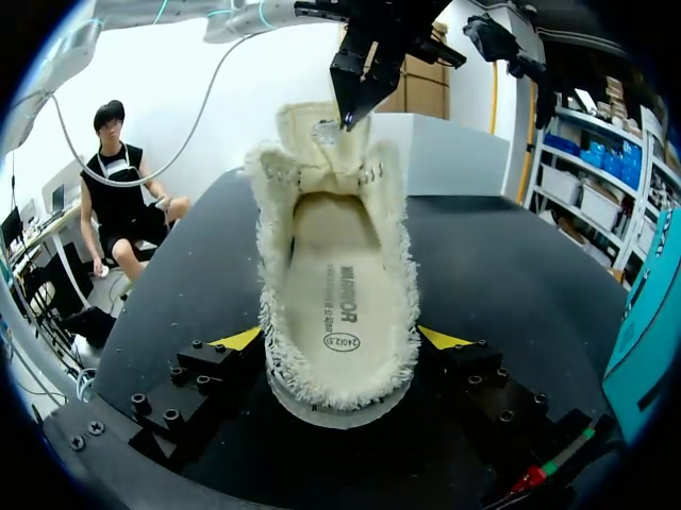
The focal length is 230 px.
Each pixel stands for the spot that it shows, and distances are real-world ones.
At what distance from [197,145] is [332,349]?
5.404 ft

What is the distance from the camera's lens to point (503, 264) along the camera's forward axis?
19.9cm

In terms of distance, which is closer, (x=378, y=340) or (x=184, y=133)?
(x=378, y=340)

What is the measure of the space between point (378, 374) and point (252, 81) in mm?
1592

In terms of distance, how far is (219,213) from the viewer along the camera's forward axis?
29.7cm

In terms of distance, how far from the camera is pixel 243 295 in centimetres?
15.7

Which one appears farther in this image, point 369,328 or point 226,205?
point 226,205

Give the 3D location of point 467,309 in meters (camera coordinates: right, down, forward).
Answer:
(0.095, 0.043, 0.149)

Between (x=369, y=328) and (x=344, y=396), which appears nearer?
(x=344, y=396)

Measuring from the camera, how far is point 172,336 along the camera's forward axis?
117 millimetres

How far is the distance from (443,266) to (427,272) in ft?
0.07

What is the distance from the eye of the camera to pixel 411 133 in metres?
0.31

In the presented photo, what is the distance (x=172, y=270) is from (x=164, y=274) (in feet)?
0.04

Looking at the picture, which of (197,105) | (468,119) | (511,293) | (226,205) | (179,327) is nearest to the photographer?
(179,327)

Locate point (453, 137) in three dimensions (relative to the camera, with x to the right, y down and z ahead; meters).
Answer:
(0.197, -0.204, 0.326)

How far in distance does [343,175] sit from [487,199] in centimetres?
38.2

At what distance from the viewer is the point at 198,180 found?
130.0cm

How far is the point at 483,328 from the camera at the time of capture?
0.13 m

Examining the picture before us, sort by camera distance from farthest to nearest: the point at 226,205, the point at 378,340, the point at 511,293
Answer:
the point at 226,205 → the point at 511,293 → the point at 378,340

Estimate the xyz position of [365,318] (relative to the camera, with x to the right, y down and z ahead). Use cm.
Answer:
(1.2, 3.5, 11.5)

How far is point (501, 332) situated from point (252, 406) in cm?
16.7

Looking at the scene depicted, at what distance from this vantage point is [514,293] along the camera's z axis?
159 mm

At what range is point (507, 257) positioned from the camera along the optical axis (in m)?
0.21
